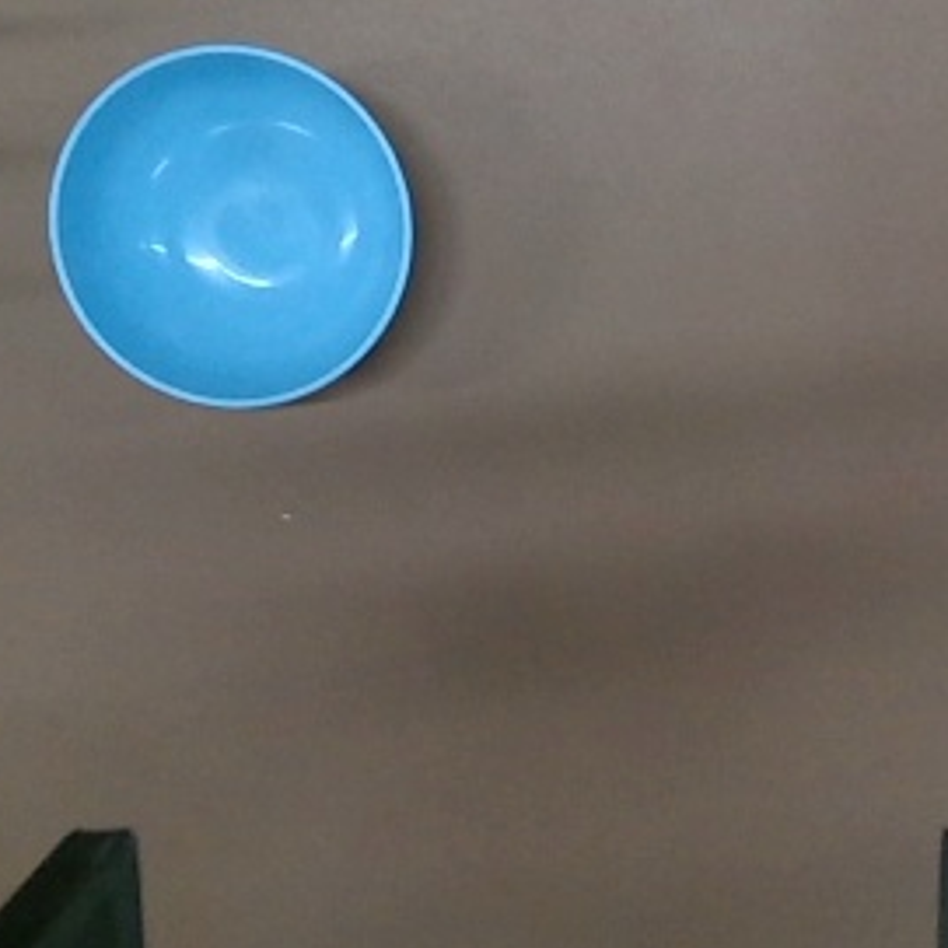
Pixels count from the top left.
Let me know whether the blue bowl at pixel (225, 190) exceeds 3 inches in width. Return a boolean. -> True
